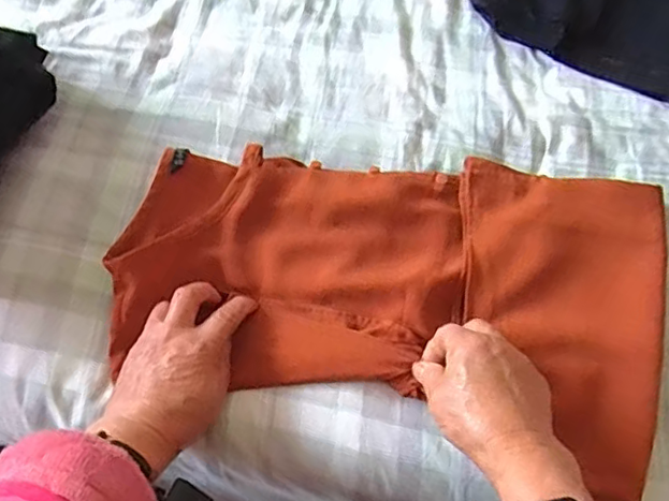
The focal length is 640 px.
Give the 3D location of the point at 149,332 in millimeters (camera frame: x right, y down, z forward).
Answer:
(-140, 62, 480)

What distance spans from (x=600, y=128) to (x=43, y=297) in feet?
1.696

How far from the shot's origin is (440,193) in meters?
0.557

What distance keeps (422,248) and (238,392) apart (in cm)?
18.7

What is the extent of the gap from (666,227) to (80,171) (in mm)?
507

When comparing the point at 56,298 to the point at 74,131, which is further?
the point at 74,131

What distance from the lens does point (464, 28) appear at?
27.28 inches

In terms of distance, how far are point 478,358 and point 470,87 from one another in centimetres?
32.3

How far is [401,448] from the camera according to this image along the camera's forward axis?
0.470 metres

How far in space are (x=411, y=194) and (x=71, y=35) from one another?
393 millimetres

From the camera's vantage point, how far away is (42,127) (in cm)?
57.4

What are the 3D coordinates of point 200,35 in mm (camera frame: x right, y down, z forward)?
(-140, -224, 669)

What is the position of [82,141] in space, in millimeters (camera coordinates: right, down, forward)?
(-230, -100, 579)

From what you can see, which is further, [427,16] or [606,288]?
[427,16]

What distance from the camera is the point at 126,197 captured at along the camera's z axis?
557 mm

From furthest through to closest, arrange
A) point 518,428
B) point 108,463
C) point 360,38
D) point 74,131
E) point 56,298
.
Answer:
1. point 360,38
2. point 74,131
3. point 56,298
4. point 518,428
5. point 108,463

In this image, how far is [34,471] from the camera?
342 millimetres

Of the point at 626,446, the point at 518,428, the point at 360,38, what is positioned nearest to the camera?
the point at 518,428

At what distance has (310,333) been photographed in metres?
0.493

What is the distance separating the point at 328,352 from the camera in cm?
48.8

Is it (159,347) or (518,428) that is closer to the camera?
(518,428)

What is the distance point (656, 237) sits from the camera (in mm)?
538

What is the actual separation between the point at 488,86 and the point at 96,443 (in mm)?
486
